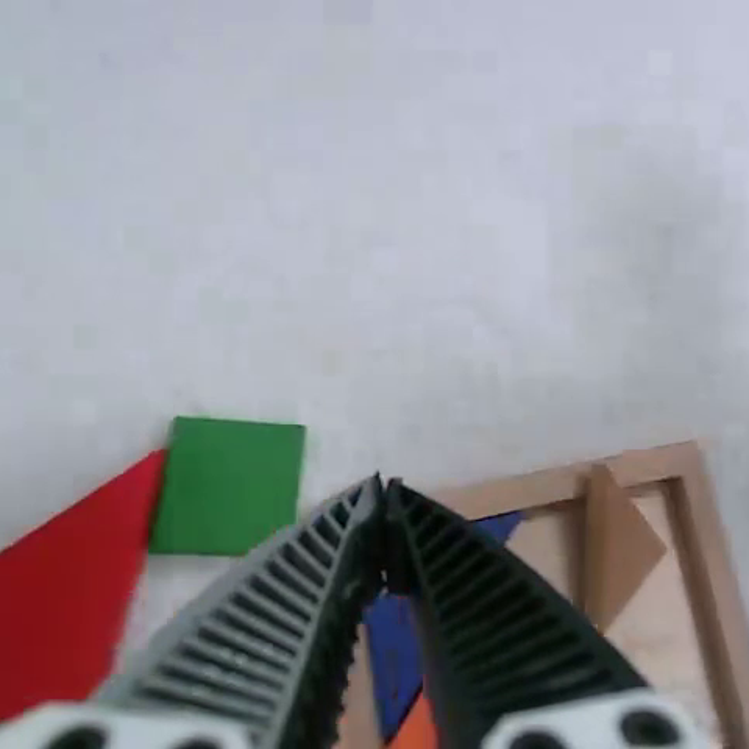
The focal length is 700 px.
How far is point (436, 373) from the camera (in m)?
0.21
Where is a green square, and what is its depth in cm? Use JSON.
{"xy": [223, 486], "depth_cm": 18.3}
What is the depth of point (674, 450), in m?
0.21
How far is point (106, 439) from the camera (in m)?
0.19
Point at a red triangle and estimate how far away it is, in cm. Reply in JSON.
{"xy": [33, 599], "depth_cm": 17.6}
